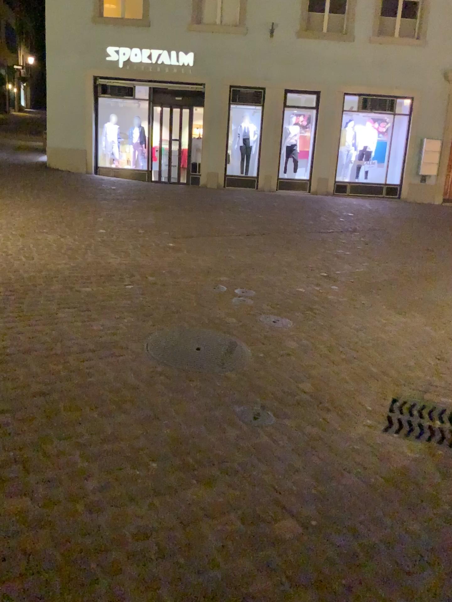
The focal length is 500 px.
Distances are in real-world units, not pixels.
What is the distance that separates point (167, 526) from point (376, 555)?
0.75 meters

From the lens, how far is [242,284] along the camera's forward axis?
4.88 meters

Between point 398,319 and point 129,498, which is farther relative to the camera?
point 398,319

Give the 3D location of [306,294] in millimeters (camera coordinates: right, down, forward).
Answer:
(776, -4, 4781)

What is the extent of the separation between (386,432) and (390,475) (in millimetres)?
415

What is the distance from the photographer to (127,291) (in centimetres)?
431

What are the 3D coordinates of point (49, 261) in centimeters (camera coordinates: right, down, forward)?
(-172, -33, 488)

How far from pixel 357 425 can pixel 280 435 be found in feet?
1.57

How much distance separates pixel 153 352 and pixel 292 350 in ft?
3.26

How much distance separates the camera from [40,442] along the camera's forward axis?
2.17 meters

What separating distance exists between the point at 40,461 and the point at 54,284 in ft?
7.99

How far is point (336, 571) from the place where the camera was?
5.46 ft

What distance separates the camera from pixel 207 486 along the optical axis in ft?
6.64

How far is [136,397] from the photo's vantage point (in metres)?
2.65

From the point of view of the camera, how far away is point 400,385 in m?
3.22

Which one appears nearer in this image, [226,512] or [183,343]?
[226,512]

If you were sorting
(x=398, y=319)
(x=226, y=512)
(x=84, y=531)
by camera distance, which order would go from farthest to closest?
(x=398, y=319) → (x=226, y=512) → (x=84, y=531)

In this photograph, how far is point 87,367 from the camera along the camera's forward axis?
2908 millimetres

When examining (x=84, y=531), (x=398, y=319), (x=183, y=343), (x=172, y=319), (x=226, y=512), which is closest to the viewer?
(x=84, y=531)

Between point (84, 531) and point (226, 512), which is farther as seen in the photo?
point (226, 512)

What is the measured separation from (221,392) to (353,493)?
0.98m

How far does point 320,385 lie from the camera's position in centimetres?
307

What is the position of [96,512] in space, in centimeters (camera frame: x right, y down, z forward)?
(-47, 79, 181)
